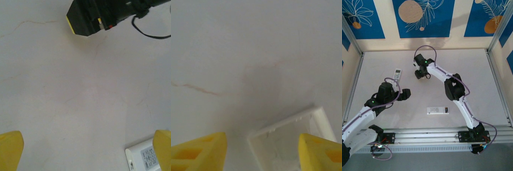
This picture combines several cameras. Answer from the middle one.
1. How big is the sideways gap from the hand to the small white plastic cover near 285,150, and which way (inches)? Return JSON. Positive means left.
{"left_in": -0.7}
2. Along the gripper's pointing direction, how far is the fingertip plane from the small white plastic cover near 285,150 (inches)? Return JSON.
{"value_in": 0.3}
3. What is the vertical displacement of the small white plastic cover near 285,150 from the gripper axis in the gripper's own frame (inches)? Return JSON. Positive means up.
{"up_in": -0.7}
